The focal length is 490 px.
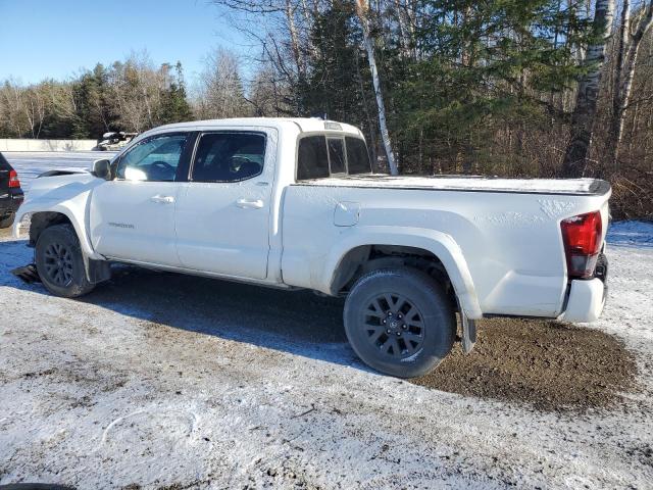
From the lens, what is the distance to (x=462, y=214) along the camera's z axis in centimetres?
330

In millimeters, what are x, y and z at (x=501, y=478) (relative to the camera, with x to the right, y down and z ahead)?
(896, 1193, 2527)

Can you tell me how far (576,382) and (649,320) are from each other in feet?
5.74

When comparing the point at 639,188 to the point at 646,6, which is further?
the point at 646,6

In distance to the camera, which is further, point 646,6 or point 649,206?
point 646,6

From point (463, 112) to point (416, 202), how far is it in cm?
925

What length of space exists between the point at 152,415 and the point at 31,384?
3.70ft

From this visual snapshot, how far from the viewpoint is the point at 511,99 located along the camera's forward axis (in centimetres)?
1118

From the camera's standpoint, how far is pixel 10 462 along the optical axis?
2660 mm

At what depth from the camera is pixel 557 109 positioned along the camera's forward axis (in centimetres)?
1185

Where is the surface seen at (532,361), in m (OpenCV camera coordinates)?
(1.62, 0.92, 3.90)

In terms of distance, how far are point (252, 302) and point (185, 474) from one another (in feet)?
9.42

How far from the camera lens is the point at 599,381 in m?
3.57

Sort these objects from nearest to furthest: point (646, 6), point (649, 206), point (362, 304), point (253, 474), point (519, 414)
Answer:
1. point (253, 474)
2. point (519, 414)
3. point (362, 304)
4. point (649, 206)
5. point (646, 6)

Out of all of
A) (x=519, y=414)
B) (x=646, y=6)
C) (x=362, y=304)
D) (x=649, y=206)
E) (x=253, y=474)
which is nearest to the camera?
(x=253, y=474)

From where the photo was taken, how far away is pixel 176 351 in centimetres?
415

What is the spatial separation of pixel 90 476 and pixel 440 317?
2336 mm

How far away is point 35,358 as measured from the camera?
402cm

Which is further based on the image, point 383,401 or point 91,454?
point 383,401

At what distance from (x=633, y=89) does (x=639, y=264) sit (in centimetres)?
814

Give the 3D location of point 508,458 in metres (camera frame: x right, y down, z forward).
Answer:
(0.99, 1.17, 2.70)

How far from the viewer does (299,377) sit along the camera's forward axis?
3.69 m

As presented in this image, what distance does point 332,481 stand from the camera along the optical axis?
8.23 ft
